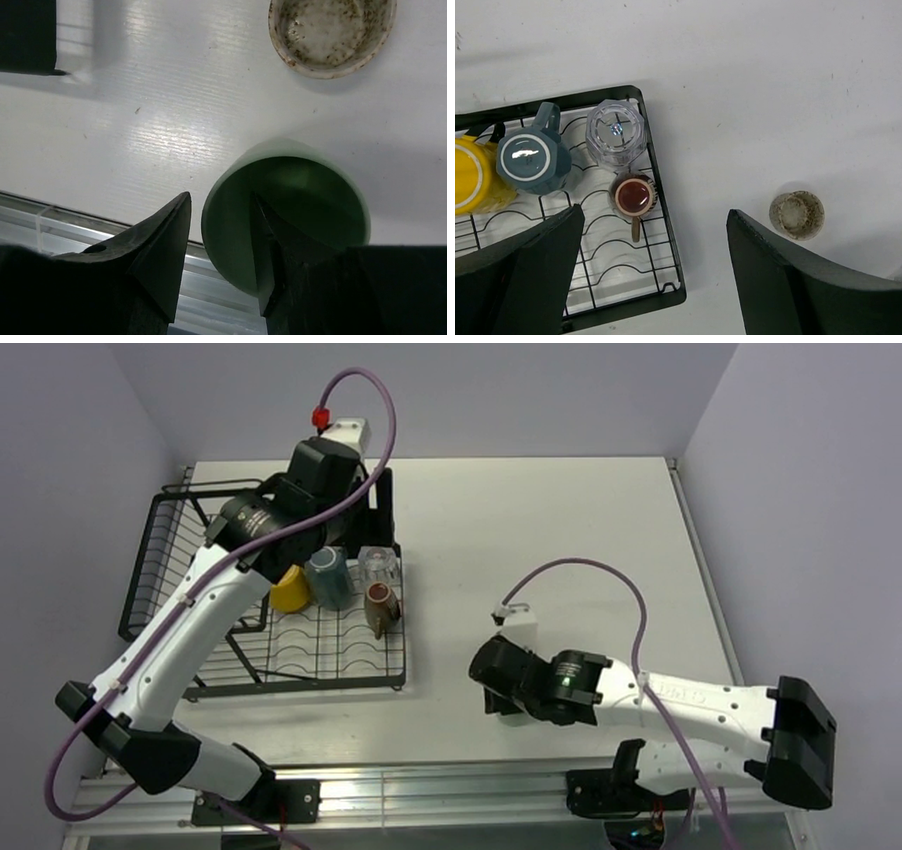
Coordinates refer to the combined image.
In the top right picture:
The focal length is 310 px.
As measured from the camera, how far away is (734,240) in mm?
136

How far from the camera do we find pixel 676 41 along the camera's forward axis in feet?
1.565

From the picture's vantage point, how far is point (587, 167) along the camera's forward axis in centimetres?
42.3

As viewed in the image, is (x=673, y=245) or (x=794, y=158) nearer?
(x=673, y=245)

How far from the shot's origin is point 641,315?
439 millimetres

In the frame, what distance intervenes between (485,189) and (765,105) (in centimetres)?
40.4

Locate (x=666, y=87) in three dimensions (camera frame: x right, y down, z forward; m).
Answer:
(-0.018, -0.121, 0.469)

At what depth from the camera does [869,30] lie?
0.534 metres

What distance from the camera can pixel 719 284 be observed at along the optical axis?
46.1cm

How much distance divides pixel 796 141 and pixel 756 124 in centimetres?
7.2

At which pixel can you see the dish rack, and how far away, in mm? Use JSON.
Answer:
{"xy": [622, 307], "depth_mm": 393}

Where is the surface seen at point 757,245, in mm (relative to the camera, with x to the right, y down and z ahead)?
(26, 26, 102)

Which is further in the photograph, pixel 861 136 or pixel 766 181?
pixel 861 136

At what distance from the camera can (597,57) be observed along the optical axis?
45.5 centimetres

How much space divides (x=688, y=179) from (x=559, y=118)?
201 mm

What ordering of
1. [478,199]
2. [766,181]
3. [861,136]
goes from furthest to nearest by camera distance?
[861,136]
[766,181]
[478,199]

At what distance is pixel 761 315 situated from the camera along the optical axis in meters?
0.098

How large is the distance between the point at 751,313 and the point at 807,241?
0.424m
